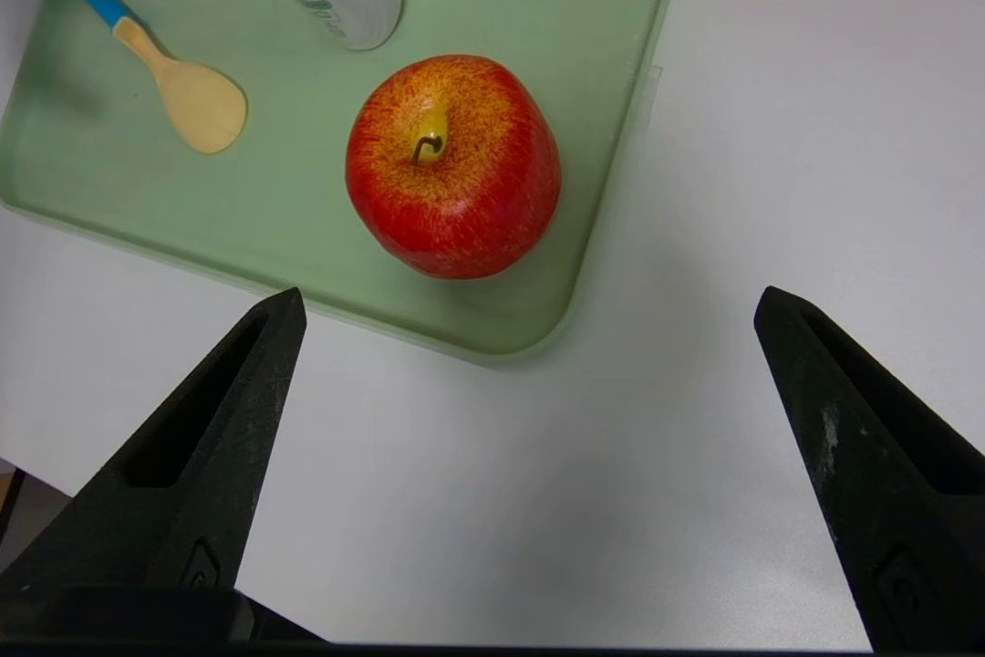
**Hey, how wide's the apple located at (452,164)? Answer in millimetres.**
70 mm

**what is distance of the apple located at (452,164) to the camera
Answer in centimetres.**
19.4 cm

